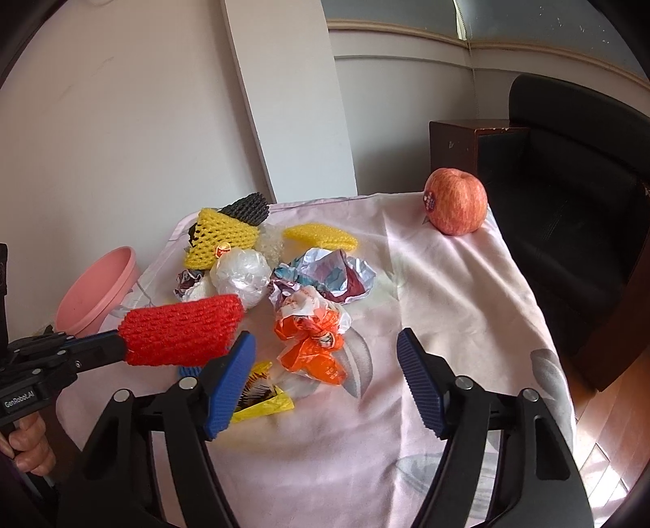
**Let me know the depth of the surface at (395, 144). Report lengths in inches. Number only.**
41.1

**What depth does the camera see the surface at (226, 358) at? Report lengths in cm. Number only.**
9.3

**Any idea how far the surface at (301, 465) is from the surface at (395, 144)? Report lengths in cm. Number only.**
121.1

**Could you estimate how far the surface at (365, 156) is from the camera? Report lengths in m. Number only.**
1.019

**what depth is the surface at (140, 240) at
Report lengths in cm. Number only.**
67.8

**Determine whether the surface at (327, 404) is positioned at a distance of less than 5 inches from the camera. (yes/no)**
no

